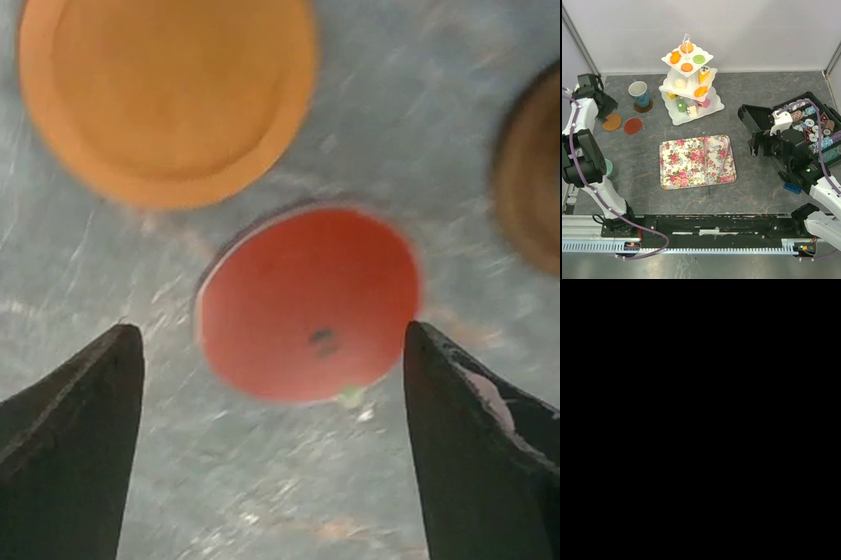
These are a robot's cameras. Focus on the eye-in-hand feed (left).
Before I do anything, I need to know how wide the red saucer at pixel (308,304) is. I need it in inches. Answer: 3.4 in
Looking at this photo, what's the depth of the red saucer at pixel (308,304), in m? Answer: 0.260 m
